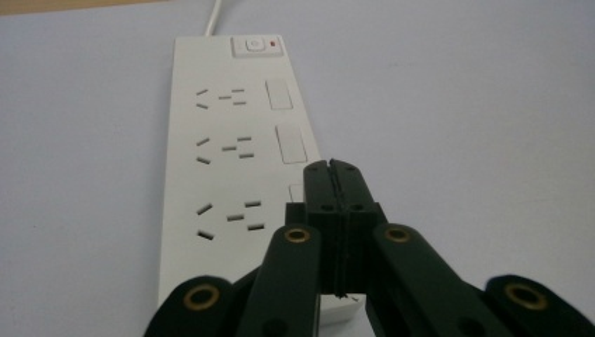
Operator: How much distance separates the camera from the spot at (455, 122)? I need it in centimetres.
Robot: 24.4
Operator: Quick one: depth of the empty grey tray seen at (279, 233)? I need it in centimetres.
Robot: No empty grey tray in view.
